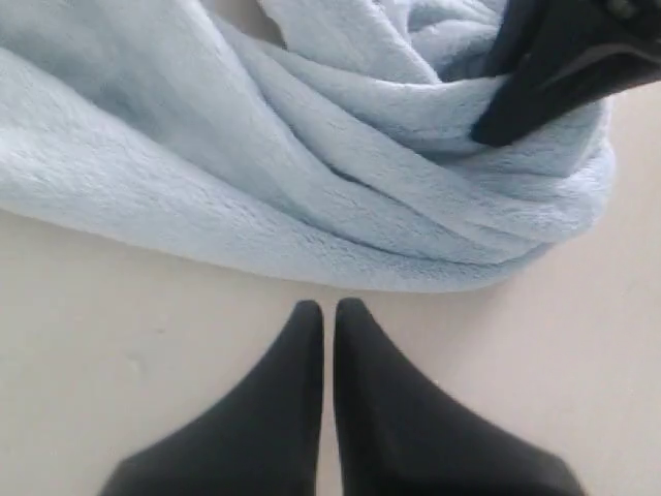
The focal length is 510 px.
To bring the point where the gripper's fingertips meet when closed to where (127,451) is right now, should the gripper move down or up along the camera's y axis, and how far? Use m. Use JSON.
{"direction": "down", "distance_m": 0.057}

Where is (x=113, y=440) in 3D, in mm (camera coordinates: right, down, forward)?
(-85, 85, 202)

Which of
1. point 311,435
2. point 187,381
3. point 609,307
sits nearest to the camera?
point 311,435

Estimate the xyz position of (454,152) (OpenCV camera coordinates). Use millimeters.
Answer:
(60, -35, 243)

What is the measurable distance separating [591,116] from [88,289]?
0.240 meters

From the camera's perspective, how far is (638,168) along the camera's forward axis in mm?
345

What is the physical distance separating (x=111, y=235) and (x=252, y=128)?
0.246 feet

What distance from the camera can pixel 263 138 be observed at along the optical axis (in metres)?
0.228

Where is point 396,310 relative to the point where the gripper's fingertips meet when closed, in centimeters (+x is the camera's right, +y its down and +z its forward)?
(3.3, 1.2, 13.9)

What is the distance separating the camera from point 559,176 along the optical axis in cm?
25.0

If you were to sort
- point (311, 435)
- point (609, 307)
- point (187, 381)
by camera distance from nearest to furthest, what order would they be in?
1. point (311, 435)
2. point (187, 381)
3. point (609, 307)

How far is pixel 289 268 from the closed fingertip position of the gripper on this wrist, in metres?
0.115

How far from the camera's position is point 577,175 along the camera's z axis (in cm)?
25.4

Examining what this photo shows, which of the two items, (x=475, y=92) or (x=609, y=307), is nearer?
(x=475, y=92)

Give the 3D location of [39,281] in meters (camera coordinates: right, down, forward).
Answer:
(-0.118, 0.023, 0.210)

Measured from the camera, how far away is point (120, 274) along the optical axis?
22.0 centimetres

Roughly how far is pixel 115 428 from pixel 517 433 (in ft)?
0.628

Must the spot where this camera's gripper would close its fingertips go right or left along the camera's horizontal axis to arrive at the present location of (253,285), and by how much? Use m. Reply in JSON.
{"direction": "left", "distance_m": 0.036}

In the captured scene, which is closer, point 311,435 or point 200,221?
point 311,435

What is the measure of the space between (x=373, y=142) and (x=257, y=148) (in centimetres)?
5.3

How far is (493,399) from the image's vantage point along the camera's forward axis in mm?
262

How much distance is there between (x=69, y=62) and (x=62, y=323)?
4.61 inches

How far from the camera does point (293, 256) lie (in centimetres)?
23.2

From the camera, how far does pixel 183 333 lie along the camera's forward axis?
0.221 meters

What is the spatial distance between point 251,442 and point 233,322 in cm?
17.2

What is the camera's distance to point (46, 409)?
0.652 feet
